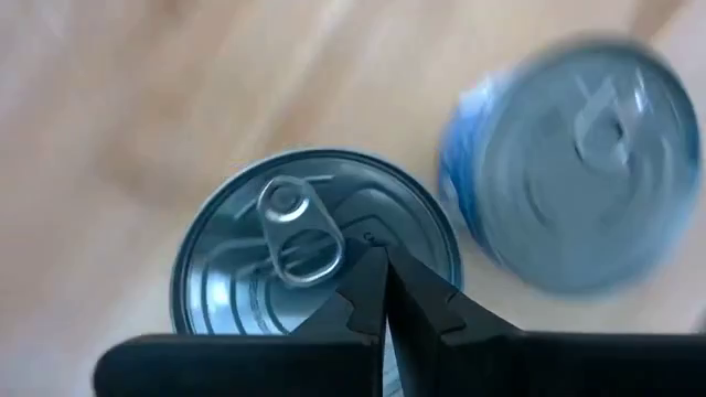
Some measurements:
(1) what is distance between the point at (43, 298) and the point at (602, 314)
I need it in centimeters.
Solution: 22.7
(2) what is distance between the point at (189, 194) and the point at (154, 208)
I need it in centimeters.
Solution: 1.2
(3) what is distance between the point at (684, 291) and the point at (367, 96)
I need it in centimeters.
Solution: 18.0
